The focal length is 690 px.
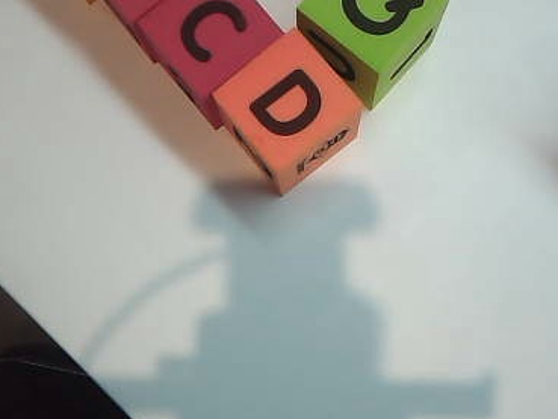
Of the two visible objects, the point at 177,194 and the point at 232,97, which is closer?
the point at 232,97

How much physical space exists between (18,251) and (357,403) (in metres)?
0.191

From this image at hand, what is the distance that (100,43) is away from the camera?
0.379 meters

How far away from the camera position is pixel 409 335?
345 mm

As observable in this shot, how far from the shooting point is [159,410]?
0.342 metres

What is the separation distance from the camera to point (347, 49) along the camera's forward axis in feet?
1.050

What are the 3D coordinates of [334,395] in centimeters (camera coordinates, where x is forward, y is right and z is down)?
(34.1, 2.8, 9.2)

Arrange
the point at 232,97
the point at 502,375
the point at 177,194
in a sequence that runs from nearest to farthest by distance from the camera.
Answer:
the point at 232,97
the point at 502,375
the point at 177,194

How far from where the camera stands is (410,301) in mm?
347

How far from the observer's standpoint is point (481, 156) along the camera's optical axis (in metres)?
0.359

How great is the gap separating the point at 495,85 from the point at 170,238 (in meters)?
0.189

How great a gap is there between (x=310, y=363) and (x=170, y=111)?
0.153 metres

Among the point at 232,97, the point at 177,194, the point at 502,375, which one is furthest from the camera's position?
the point at 177,194

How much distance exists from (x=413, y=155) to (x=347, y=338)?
0.101 m

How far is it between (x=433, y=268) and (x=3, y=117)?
24.3 cm

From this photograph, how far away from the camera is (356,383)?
1.120ft

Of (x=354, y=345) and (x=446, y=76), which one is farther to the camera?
(x=446, y=76)

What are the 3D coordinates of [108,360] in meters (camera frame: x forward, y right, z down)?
(0.347, -0.087, 0.077)

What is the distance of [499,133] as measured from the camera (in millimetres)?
361

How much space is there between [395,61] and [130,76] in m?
0.145

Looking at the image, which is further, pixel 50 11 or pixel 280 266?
pixel 50 11

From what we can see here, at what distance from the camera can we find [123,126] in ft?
1.214

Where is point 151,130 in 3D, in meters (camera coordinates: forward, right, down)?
(0.369, -0.068, -0.042)
